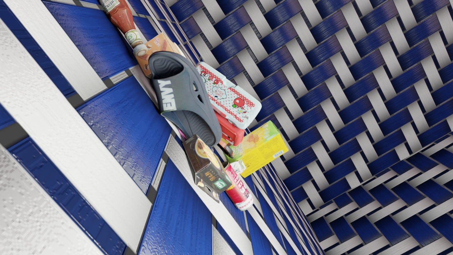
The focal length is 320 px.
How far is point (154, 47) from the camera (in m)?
0.810
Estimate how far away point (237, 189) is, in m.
0.846
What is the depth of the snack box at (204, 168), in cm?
75.7
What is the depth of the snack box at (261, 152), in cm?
121.5
